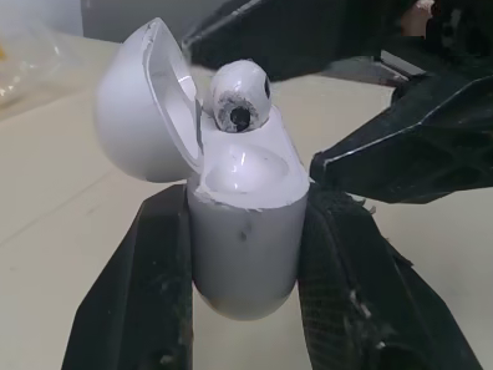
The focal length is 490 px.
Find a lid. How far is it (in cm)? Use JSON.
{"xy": [147, 109], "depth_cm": 7.8}
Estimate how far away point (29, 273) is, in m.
0.276
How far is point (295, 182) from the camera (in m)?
0.079
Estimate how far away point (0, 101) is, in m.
0.496
